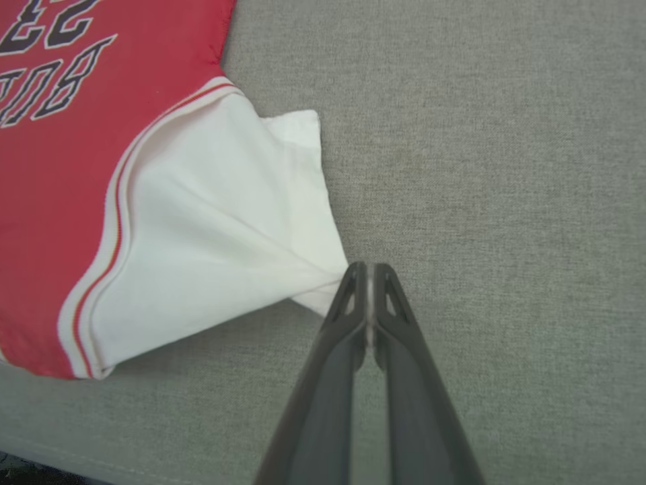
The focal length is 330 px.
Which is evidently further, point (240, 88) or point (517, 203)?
point (240, 88)

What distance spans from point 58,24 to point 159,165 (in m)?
0.176

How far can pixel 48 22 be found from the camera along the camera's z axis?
0.235m

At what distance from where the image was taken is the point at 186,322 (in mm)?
137

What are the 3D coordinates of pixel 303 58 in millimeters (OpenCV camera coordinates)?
(-11, -105, 189)

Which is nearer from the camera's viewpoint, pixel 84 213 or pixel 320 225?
pixel 320 225

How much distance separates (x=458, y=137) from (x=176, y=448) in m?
0.193

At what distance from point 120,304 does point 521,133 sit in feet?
0.644

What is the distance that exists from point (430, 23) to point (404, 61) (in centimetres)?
3.2

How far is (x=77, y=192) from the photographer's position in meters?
0.174

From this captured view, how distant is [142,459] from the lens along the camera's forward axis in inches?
5.98

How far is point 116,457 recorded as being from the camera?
15.5cm

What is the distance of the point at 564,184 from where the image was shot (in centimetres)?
13.9

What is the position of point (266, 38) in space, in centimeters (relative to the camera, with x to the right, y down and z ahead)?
(-3.4, -12.3, 20.0)

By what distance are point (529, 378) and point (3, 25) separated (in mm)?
399

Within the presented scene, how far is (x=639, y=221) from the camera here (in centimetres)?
12.9

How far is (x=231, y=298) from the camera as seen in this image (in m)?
0.134

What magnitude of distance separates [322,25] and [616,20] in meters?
0.167

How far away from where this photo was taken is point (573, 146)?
0.143m

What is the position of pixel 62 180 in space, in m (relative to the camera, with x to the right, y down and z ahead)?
(-0.133, -0.032, 0.179)

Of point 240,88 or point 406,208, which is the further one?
point 240,88
